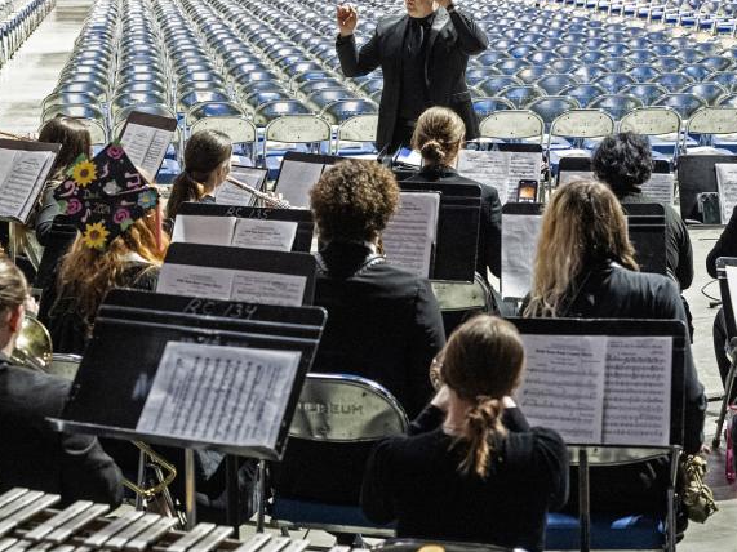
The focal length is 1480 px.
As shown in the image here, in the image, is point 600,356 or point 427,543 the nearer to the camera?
point 427,543

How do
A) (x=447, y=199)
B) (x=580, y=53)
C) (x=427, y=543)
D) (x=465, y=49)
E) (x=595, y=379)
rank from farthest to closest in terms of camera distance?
(x=580, y=53) → (x=465, y=49) → (x=447, y=199) → (x=595, y=379) → (x=427, y=543)

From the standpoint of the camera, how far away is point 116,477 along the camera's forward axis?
3371 mm

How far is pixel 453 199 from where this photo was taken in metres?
5.61

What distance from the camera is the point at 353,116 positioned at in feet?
34.0

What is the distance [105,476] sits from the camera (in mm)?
3344

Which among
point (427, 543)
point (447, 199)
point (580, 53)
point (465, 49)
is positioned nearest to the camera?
point (427, 543)

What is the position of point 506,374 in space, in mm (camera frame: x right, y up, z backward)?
(306, -218, -3273)

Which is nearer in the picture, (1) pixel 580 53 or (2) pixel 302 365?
(2) pixel 302 365

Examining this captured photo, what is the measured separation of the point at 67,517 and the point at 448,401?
2.93 feet

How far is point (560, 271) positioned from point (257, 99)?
6.78 meters

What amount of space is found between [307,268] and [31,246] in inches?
115

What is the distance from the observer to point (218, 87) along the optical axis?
11.6 meters

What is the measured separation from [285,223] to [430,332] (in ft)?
3.50

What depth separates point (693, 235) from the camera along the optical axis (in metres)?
10.1

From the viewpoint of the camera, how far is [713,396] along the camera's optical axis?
6.52 meters

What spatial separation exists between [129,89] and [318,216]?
278 inches

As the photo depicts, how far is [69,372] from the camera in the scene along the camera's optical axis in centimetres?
434

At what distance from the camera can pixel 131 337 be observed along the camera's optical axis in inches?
128

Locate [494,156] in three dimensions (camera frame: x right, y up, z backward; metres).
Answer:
(0.61, 0.57, -7.06)

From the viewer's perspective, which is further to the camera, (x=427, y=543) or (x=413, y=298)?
(x=413, y=298)

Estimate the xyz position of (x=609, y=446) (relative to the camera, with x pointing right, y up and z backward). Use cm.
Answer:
(59, -42, -364)

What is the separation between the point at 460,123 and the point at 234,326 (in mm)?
3086
